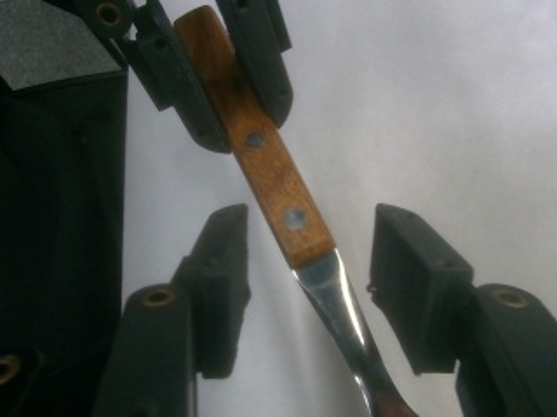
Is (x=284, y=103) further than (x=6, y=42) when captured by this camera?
No

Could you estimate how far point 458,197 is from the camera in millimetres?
147

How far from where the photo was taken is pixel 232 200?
15.4cm

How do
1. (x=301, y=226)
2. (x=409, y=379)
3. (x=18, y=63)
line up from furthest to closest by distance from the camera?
(x=18, y=63), (x=409, y=379), (x=301, y=226)

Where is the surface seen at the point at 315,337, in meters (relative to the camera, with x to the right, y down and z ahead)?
(0.013, 0.046, 0.134)

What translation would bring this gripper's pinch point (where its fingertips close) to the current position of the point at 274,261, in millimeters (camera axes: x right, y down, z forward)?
(-10, 12, 32)

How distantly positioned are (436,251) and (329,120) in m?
0.099

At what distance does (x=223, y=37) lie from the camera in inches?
4.78

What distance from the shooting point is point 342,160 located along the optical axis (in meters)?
0.156

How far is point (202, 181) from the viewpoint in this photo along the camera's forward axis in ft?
0.516

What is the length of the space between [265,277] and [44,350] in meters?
0.101

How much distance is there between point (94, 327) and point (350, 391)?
0.113 metres

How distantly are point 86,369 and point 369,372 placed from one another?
0.060 meters

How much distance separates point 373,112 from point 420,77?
2.8cm

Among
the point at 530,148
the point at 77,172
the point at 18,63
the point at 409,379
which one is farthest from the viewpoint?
the point at 18,63

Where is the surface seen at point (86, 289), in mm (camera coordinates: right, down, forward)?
(-88, 37, 172)

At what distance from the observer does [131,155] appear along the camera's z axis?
0.163m

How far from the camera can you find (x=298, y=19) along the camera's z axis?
182mm

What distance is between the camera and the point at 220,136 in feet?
0.364

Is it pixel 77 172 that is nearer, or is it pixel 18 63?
pixel 77 172

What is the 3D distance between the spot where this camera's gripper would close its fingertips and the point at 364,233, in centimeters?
4.1

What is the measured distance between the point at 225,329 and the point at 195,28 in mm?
98

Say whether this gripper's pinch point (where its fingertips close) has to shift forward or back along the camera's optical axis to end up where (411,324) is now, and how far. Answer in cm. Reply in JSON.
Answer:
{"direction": "back", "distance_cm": 3.2}

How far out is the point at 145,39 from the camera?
9.3 centimetres

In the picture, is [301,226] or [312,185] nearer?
[301,226]

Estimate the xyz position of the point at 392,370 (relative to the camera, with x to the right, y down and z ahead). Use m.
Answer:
(0.039, 0.056, 0.129)

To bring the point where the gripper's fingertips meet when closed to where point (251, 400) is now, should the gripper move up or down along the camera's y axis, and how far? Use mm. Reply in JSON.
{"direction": "down", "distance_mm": 57}
